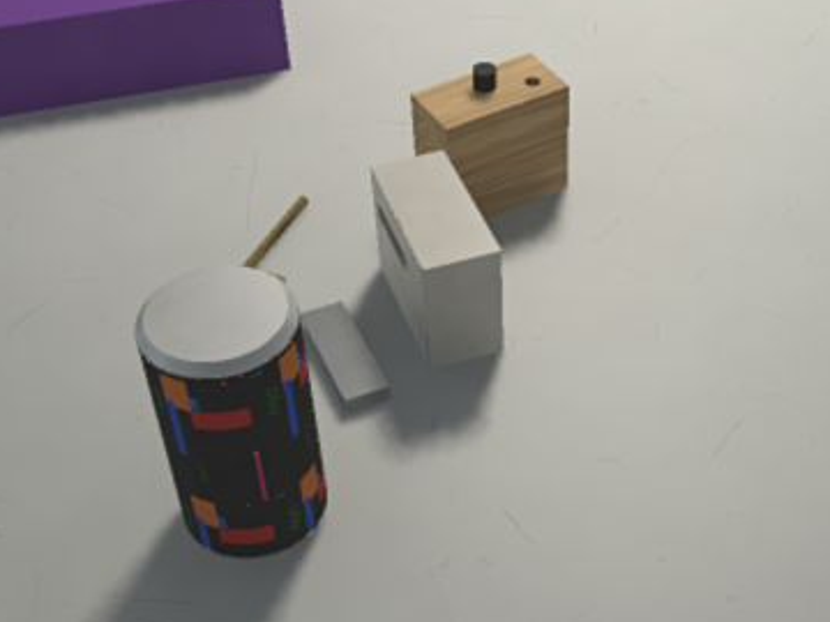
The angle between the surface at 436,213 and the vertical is 90 degrees.
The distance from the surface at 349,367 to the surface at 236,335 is 15.1 centimeters.
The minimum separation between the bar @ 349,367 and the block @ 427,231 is 2.5 centimeters.
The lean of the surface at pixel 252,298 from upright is 90 degrees.
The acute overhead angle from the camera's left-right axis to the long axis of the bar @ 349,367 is 68 degrees.
